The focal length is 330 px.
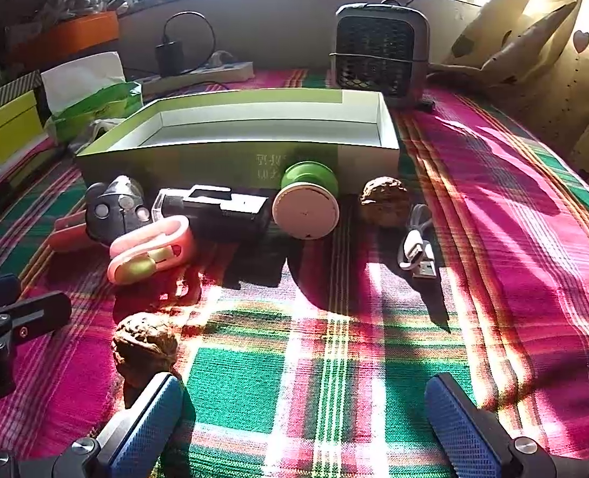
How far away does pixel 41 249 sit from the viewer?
7.52 inches

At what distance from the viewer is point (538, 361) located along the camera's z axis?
4.34 inches

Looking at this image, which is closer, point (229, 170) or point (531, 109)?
point (229, 170)

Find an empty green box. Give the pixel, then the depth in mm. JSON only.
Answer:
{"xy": [216, 162], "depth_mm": 211}

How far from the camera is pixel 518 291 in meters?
0.144

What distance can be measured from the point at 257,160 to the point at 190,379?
0.455 feet

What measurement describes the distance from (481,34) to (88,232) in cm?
68.4

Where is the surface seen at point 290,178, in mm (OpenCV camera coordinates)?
(-2, -34, 185)

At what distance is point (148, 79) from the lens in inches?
21.62

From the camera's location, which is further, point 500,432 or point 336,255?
point 336,255

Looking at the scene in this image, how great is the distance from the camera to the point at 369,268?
0.162 meters

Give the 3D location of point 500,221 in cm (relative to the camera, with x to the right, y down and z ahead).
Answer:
(13.8, -1.6, 19.4)

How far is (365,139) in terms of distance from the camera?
0.285 m

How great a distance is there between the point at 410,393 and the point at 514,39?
0.629 metres

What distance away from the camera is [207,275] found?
162mm

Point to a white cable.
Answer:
(419, 249)

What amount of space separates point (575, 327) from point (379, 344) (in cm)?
11.2

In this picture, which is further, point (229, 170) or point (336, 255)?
point (229, 170)

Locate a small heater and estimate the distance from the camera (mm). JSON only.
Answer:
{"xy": [378, 52], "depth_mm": 334}

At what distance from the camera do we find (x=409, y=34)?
1.002 feet
